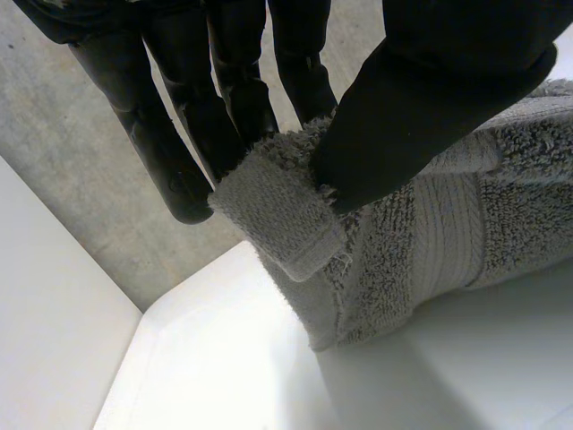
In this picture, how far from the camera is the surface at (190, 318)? about 0.498 m
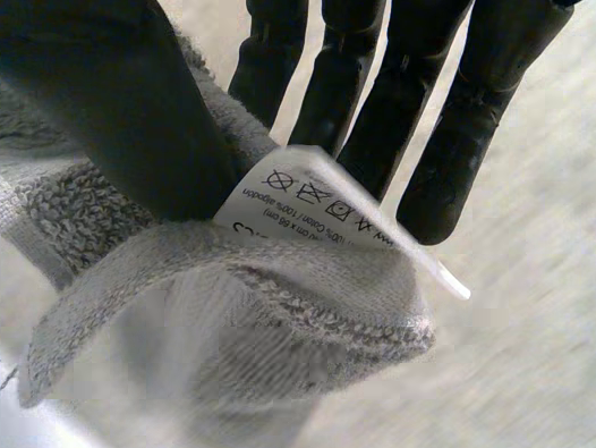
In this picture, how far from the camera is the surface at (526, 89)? about 0.561 m
